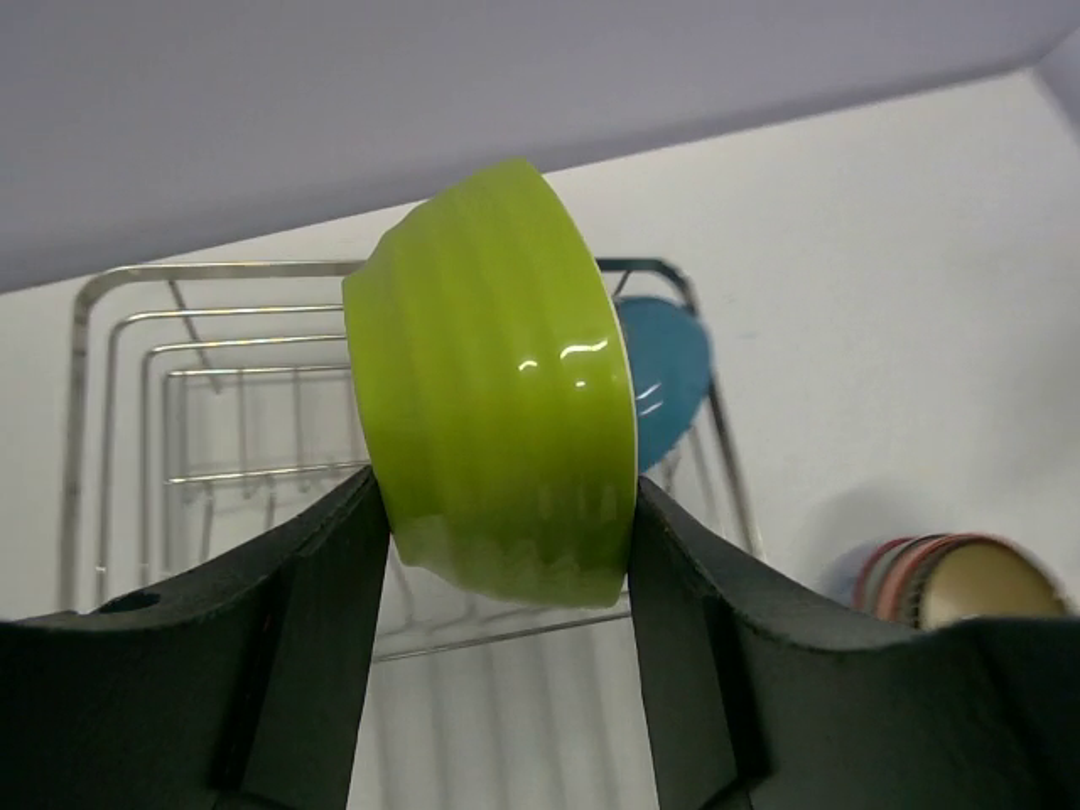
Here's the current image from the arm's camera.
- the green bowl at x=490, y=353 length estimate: 0.10 metres.
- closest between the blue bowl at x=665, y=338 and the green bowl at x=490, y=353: The green bowl.
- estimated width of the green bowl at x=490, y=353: 0.05 metres.
